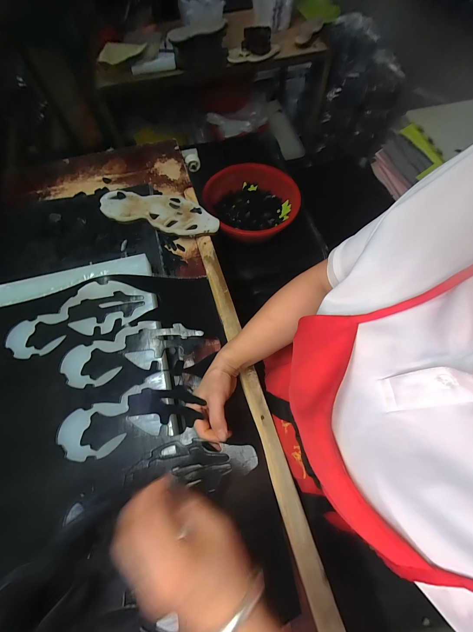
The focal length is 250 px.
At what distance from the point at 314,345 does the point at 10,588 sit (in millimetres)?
419

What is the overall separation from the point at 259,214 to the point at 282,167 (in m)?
0.679

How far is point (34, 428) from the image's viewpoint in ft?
1.248

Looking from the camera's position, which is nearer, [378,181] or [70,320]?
[70,320]

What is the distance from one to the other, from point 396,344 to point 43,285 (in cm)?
56.6

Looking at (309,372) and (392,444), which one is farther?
(309,372)

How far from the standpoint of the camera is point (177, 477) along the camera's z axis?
358mm

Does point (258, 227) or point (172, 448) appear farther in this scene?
point (258, 227)

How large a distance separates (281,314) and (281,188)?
93.7 centimetres

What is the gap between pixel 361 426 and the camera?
21.4 centimetres

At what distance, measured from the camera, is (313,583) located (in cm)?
34.1

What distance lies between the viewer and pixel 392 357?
21.9 centimetres

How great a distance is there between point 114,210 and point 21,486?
0.523 m

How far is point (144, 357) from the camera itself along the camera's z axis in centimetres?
42.8

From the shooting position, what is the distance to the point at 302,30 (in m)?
1.202

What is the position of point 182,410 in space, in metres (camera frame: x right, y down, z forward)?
(-0.078, 0.137, 0.371)

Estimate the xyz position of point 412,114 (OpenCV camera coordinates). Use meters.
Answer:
(0.896, -1.024, 1.291)

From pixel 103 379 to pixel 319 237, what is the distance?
977mm

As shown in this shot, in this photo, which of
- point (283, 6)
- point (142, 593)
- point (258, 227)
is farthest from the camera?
point (283, 6)

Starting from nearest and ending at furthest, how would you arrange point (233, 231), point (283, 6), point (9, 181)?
point (9, 181), point (233, 231), point (283, 6)

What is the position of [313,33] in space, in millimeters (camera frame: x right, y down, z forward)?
(379, -1386, 1247)

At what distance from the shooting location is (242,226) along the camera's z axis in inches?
42.66

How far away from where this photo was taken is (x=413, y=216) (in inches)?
8.86
